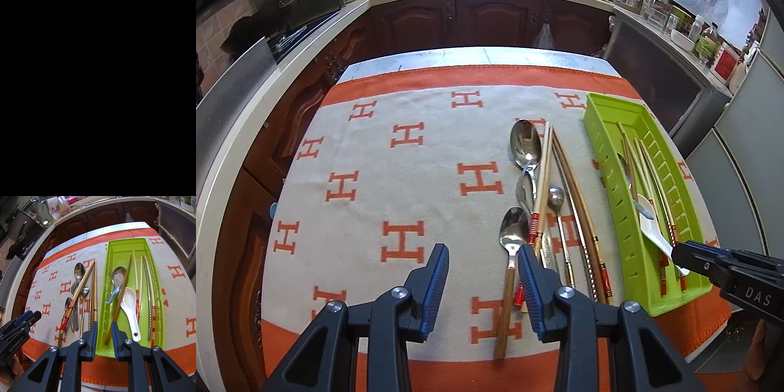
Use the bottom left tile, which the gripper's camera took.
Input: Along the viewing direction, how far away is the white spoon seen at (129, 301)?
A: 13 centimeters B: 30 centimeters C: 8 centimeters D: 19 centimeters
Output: D: 19 centimeters
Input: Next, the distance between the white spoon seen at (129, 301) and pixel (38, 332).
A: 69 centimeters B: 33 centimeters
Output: B: 33 centimeters
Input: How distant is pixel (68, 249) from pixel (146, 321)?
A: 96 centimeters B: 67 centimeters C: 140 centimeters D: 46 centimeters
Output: D: 46 centimeters
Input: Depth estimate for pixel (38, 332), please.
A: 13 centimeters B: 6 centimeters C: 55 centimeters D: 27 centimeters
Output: D: 27 centimeters
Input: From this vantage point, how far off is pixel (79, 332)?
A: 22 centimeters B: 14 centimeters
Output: A: 22 centimeters
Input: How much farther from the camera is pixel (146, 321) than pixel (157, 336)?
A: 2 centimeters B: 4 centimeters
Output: B: 4 centimeters
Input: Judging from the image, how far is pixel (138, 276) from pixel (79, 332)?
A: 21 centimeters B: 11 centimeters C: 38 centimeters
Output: A: 21 centimeters
